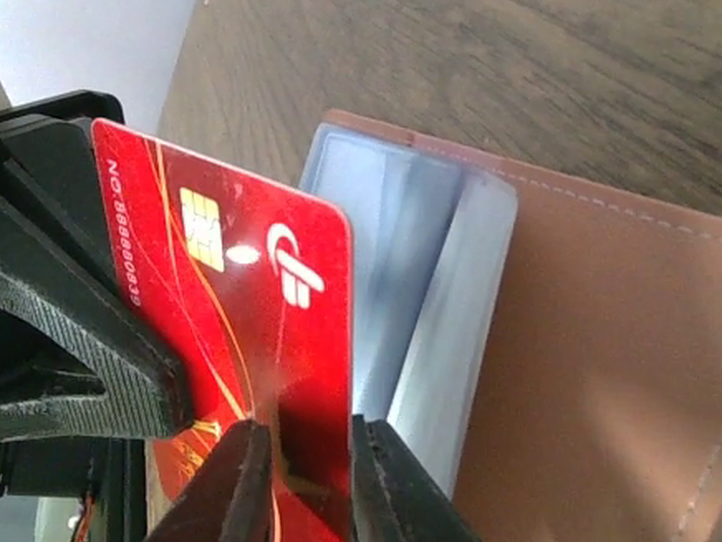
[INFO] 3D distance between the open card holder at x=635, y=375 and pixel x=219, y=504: 6.4 centimetres
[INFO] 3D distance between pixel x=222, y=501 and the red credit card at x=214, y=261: 3.3 centimetres
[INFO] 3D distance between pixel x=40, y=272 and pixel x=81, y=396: 2.5 centimetres
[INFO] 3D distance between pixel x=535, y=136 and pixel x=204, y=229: 7.1 centimetres
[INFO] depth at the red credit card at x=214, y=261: 8.8 centimetres
